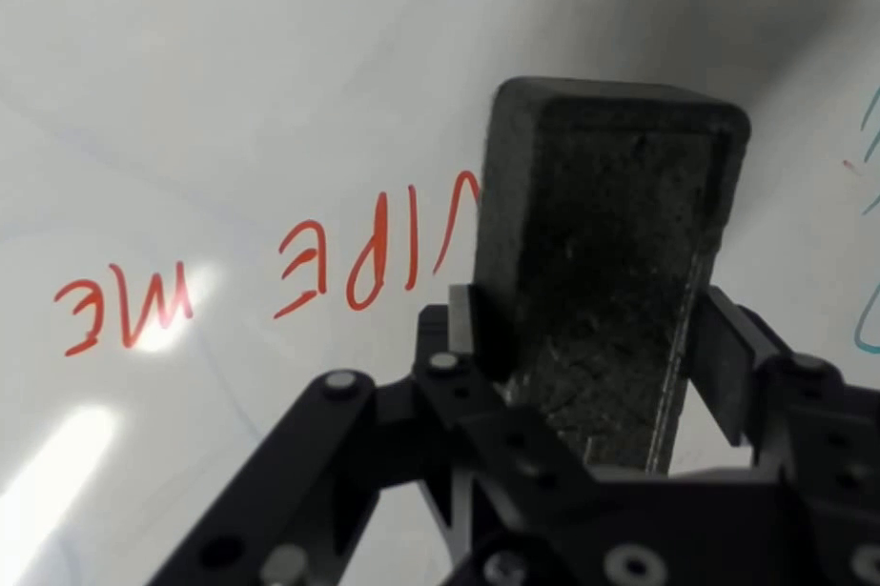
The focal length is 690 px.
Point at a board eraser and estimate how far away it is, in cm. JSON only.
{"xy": [612, 155], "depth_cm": 14.0}
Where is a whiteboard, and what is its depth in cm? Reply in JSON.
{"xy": [163, 74], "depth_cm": 21.4}
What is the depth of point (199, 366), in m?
0.23
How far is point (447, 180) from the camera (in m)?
0.24
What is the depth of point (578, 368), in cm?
15.0
